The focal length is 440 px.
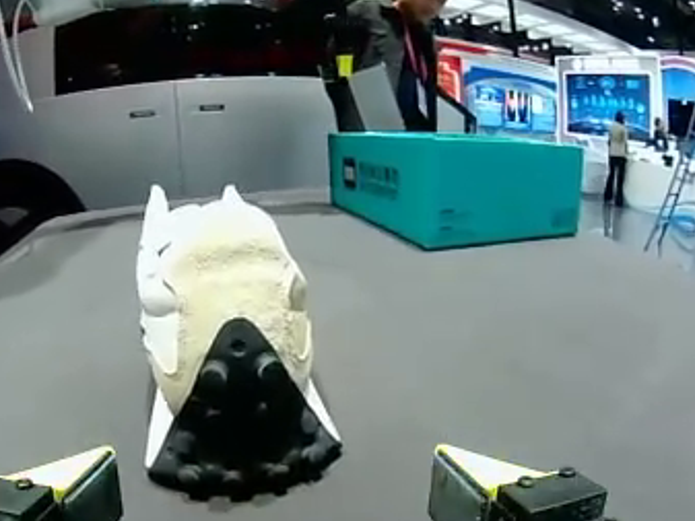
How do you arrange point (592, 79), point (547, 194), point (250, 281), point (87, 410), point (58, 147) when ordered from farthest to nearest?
point (592, 79) → point (58, 147) → point (547, 194) → point (87, 410) → point (250, 281)

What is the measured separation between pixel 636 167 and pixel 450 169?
20.615ft

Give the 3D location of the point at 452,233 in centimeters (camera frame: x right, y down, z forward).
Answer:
(13.4, -3.5, 54.6)

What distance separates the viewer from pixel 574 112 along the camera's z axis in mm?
6470

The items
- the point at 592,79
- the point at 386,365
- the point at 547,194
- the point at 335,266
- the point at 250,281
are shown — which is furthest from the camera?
the point at 592,79

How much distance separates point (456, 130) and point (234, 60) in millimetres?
1737

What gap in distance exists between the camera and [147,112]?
2.31 metres

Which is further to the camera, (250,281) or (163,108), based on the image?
(163,108)

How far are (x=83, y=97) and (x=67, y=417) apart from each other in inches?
102.69

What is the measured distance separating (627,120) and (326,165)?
214.89 inches

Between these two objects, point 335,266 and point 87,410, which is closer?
point 87,410

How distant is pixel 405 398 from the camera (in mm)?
245

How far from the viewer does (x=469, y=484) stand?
8.2 centimetres

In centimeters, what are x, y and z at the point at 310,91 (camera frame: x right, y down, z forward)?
(-21.1, -110.4, 270.1)

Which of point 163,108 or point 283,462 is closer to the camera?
point 283,462

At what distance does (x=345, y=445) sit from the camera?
20.5cm

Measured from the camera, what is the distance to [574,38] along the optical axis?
242.62 inches

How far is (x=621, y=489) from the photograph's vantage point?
16.1 centimetres

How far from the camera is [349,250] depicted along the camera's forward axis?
547mm

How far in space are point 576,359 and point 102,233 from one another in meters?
0.73

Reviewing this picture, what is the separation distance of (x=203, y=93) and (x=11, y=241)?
1504 mm

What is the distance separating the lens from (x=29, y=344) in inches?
11.35

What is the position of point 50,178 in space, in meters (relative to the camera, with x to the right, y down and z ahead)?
(-1.736, -0.540, 2.146)
